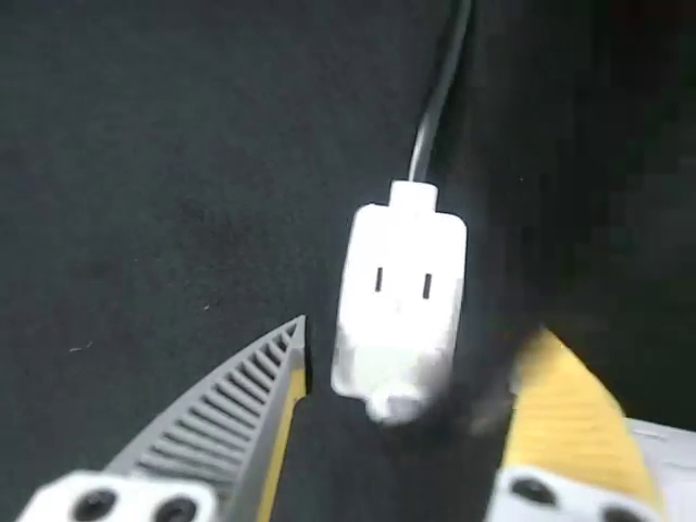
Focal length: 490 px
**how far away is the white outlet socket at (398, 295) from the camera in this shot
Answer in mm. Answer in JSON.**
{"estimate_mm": 122}

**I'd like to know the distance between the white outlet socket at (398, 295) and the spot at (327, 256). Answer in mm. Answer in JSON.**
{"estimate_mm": 25}

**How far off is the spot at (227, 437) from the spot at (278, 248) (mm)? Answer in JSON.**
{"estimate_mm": 62}

